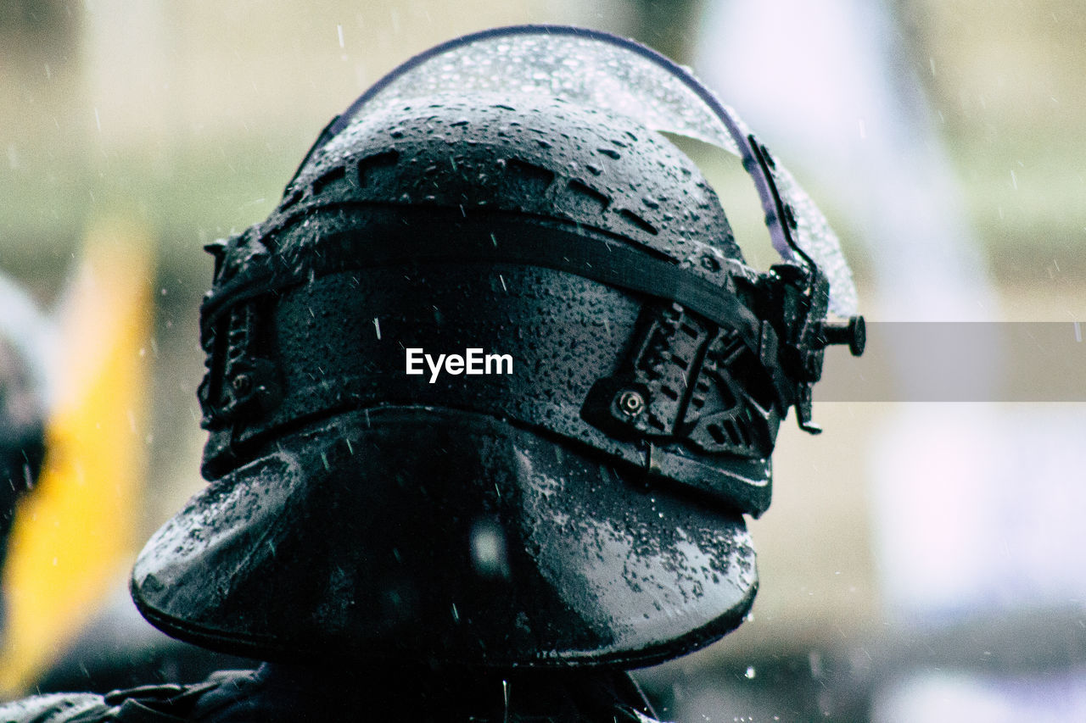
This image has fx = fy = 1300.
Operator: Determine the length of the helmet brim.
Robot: 25.3 cm
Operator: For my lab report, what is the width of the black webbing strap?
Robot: 2.1 cm
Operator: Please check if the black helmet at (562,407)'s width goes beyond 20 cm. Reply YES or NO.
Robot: YES
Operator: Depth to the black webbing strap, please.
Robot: 57.4 cm
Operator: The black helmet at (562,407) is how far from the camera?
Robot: 57.2 cm
